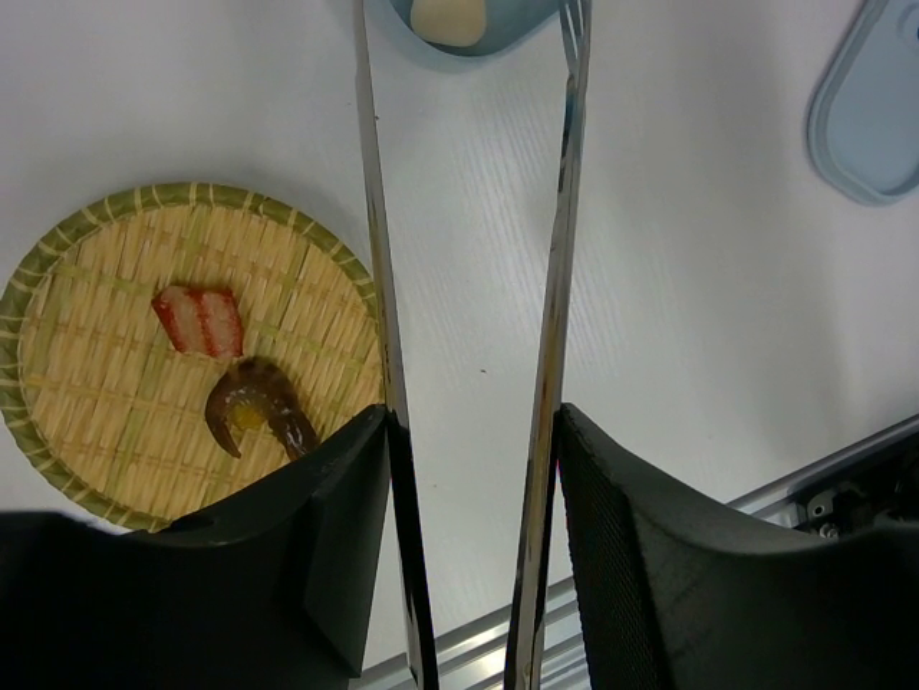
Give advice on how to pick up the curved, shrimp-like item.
Grip it gently around its thick middle so it isn't crushed and doesn't slip.
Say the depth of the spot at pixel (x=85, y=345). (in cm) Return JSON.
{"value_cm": 26}
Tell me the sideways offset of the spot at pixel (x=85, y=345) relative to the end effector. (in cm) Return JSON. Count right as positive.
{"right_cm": -18}
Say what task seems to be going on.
sorting food pieces with tongs
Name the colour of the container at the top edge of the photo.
light blue
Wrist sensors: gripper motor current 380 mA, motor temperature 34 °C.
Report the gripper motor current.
The gripper motor current is 380 mA.
